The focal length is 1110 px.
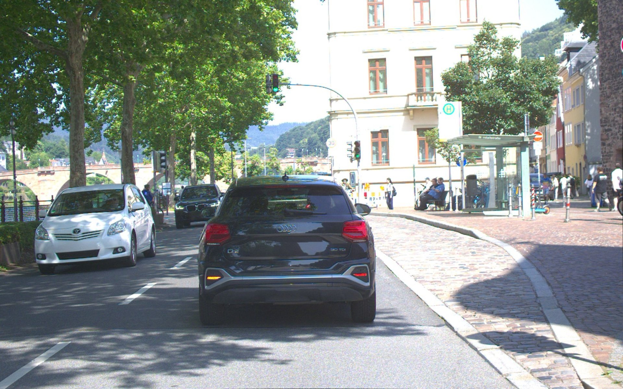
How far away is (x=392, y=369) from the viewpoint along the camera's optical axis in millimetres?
8661

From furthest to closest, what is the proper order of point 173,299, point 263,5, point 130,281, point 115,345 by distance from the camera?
point 263,5 → point 130,281 → point 173,299 → point 115,345

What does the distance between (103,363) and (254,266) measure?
6.43 ft

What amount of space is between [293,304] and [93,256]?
422 inches

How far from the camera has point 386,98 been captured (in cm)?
6475

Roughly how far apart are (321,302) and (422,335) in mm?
1046

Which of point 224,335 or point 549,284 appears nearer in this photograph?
point 224,335

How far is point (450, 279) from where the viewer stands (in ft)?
49.3

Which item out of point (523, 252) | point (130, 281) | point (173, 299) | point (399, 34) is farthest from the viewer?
point (399, 34)

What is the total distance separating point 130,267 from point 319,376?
12711mm

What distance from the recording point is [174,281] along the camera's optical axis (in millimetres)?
16741

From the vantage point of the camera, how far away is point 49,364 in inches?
361

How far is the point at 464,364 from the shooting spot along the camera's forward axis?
8.87 metres

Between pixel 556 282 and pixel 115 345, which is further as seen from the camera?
pixel 556 282

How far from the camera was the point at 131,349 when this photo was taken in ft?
32.4

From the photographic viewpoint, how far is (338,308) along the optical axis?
10630mm

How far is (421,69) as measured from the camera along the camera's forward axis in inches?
2540

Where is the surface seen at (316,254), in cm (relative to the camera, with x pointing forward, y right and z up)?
(1038, 6, -59)

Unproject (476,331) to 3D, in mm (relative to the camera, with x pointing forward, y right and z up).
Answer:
(10521, 1585, -1328)

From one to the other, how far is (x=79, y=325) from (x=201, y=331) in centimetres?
186

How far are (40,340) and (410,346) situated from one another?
363 centimetres

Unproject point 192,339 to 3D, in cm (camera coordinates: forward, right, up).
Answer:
(1039, -109, -139)

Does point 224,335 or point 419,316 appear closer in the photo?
point 224,335
